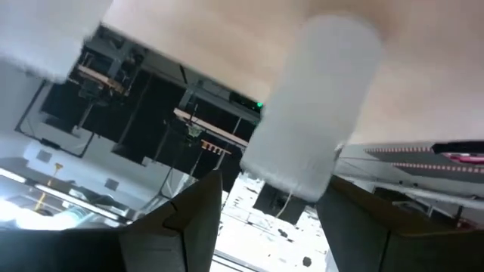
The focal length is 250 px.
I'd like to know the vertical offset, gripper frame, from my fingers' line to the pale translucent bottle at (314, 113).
Up: 3.5 cm
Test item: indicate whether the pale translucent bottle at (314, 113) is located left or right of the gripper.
Right
